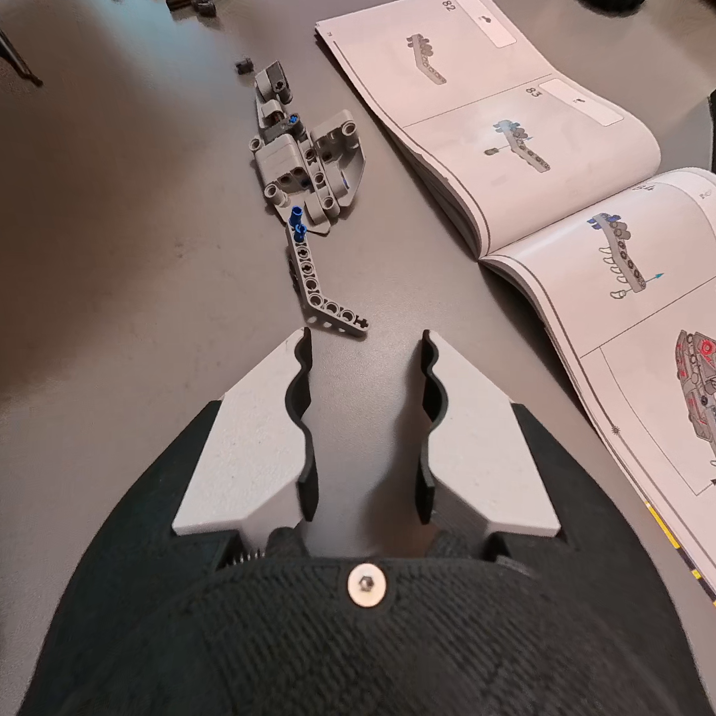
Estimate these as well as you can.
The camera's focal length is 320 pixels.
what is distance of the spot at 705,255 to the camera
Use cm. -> About 15.6 centimetres.
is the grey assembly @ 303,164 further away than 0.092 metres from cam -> Yes.
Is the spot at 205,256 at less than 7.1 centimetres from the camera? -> No.
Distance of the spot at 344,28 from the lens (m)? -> About 0.212 metres.
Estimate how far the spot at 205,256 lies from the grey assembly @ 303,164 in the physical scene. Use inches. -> About 2.7 inches.
